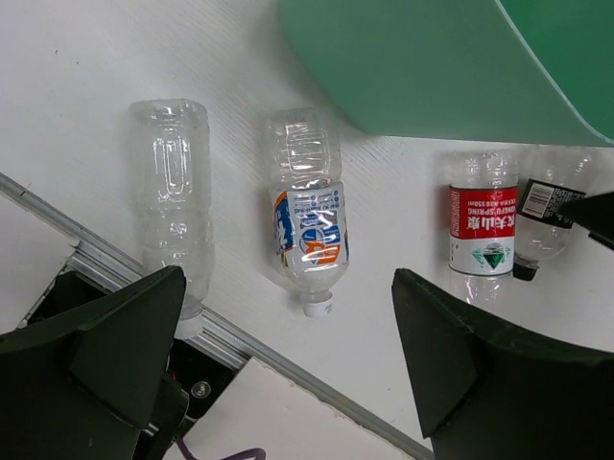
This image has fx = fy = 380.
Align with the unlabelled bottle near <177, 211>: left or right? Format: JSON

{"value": "left"}

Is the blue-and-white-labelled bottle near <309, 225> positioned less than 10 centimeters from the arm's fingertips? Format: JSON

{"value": false}

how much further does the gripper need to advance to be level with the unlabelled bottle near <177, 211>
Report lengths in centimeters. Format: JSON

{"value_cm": 14.4}

